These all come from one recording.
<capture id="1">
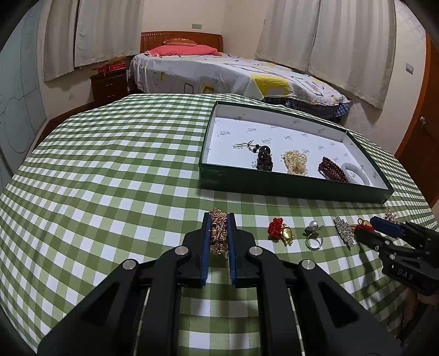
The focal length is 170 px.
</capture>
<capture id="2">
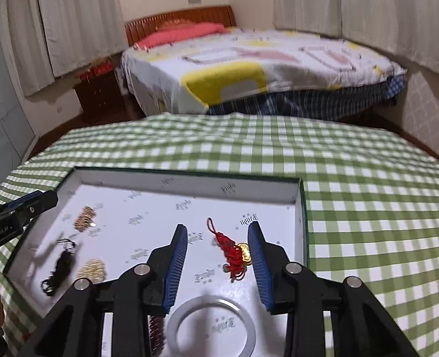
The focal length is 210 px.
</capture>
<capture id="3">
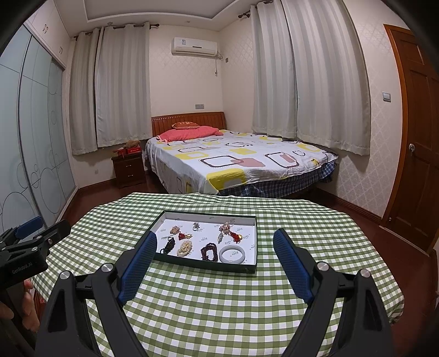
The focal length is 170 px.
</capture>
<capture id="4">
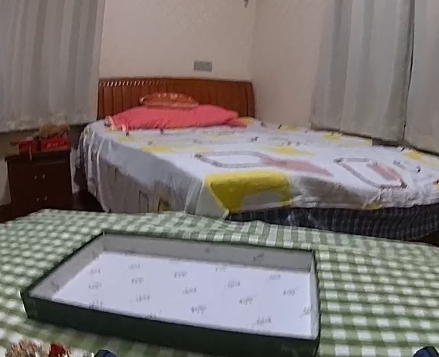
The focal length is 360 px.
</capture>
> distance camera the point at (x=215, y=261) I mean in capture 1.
Depth: 5.1 in.
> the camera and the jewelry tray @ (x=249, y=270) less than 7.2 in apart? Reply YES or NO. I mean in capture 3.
NO
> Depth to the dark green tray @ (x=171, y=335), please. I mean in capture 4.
12.2 in or so.
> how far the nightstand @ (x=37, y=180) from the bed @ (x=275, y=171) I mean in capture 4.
About 73.4 in apart.
